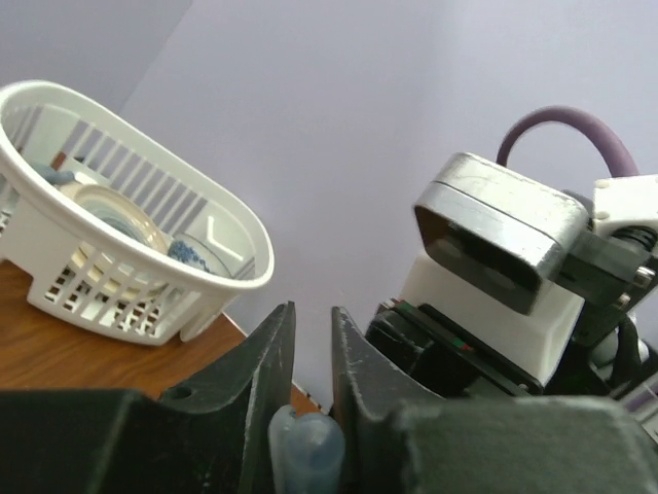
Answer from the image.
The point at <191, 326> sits 57.7 cm from the camera.
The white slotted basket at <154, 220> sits 72.8 cm from the camera.
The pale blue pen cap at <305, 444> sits 7.5 cm from the camera.
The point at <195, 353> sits 60.6 cm from the camera.
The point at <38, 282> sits 44.3 cm from the camera.
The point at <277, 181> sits 75.3 cm from the camera.
